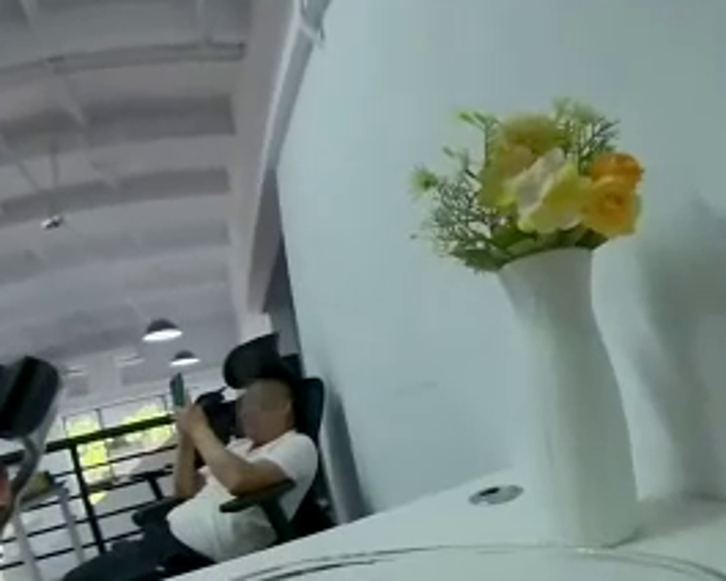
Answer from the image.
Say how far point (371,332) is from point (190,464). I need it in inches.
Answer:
34.7in
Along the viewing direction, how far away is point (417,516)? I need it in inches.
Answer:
17.9in
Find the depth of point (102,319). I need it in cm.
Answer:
500.2cm
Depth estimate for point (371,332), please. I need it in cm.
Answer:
109.2cm
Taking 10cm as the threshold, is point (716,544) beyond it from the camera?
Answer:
yes
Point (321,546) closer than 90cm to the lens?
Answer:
yes
